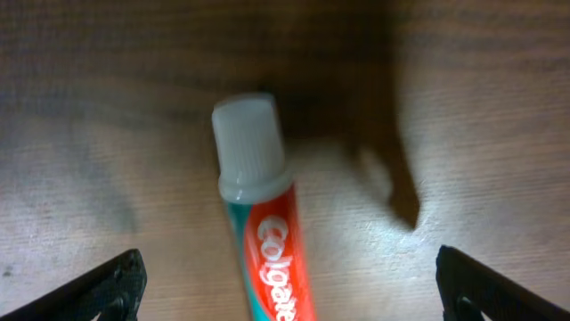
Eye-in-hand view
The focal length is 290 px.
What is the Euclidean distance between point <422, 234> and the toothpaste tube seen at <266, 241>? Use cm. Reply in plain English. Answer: The direct distance between point <422, 234> and the toothpaste tube seen at <266, 241> works out to 6.3 centimeters.
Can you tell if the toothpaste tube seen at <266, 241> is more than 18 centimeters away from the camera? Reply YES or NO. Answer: NO
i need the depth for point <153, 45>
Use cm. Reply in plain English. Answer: From where the picture was taken, point <153, 45> is about 8.1 centimeters away.
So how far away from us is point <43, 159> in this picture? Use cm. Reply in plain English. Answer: The camera sees point <43, 159> at a depth of 9.5 centimeters.
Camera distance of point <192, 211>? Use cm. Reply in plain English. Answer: Relative to the camera, point <192, 211> sits at a depth of 10.4 centimeters.
